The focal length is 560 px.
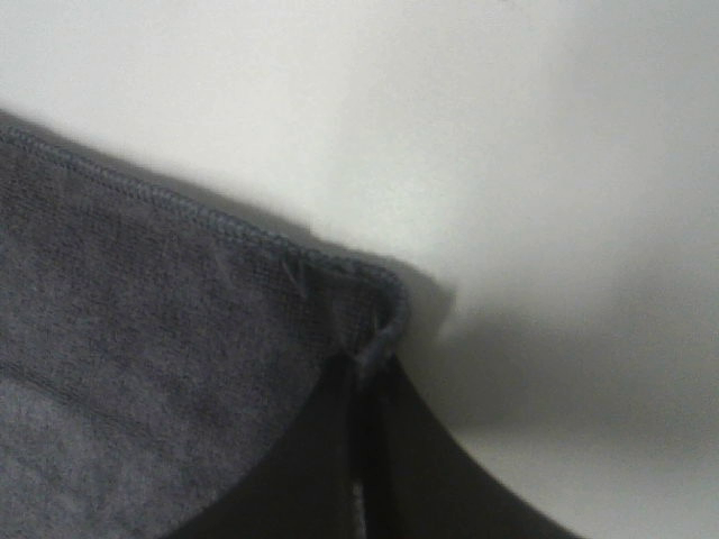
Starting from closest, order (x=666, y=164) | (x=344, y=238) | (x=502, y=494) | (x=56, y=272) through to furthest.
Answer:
1. (x=502, y=494)
2. (x=666, y=164)
3. (x=344, y=238)
4. (x=56, y=272)

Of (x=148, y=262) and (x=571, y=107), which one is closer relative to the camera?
(x=571, y=107)

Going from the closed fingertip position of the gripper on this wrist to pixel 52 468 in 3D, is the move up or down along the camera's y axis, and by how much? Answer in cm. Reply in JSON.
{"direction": "down", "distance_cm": 3.8}

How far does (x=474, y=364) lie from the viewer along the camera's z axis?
0.134 m

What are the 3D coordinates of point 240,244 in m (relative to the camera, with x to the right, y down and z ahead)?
(-0.030, -0.002, 0.143)

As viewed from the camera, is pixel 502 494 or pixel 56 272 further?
pixel 56 272

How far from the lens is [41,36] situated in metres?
0.162

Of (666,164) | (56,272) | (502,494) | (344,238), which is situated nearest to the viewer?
(502,494)

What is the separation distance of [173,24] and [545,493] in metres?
0.148

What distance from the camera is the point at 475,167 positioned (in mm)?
125

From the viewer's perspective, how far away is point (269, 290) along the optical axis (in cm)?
14.2

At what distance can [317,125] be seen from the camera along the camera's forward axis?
13.7cm

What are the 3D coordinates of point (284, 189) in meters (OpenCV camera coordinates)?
(-0.019, -0.016, 0.143)

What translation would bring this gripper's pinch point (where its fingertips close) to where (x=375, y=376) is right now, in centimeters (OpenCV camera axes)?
(0.3, -0.8, -1.5)

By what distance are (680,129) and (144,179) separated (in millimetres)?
132

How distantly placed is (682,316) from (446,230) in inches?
2.01

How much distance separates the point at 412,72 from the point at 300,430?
0.081 meters

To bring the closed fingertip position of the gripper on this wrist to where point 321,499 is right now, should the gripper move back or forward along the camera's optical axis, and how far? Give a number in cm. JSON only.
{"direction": "back", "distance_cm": 5.3}

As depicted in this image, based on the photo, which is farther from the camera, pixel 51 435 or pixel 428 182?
pixel 51 435

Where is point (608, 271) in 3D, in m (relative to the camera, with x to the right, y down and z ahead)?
(0.052, 0.004, 0.119)

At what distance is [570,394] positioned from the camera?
4.98 inches

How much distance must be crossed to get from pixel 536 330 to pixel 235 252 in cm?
7.6

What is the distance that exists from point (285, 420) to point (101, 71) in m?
0.108

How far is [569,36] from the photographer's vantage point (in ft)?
0.371

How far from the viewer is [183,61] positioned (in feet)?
0.483

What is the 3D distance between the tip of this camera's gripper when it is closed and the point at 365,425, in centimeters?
1.2

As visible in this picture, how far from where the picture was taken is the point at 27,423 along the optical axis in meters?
0.180
